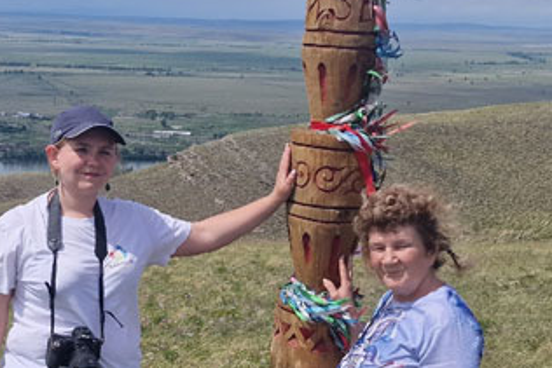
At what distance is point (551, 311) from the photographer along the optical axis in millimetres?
12936

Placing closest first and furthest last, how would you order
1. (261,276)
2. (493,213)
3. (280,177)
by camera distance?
(280,177) < (261,276) < (493,213)

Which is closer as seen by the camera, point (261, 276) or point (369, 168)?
point (369, 168)

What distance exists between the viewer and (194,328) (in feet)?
38.9

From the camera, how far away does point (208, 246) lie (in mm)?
4105

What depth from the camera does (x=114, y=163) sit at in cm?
388

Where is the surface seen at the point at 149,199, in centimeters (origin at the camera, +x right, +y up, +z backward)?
(-886, -110, -6319)

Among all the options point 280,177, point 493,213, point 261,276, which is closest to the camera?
point 280,177

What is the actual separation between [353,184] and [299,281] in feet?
1.56

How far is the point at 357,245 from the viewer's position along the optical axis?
12.7ft

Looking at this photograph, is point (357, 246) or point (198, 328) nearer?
point (357, 246)

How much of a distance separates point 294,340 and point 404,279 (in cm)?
77

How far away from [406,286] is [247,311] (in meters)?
9.78

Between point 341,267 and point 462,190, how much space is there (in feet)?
186

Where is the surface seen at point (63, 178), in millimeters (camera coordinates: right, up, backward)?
(-879, 23, -3726)

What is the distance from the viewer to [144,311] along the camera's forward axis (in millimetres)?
12672

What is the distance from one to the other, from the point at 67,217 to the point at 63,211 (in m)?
0.04

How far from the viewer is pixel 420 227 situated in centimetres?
332

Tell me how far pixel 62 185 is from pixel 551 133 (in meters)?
71.8

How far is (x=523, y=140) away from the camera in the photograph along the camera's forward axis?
6993cm

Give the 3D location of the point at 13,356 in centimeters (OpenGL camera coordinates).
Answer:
(-109, -71, -365)

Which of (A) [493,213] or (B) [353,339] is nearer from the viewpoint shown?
(B) [353,339]

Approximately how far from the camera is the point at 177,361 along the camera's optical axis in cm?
1017
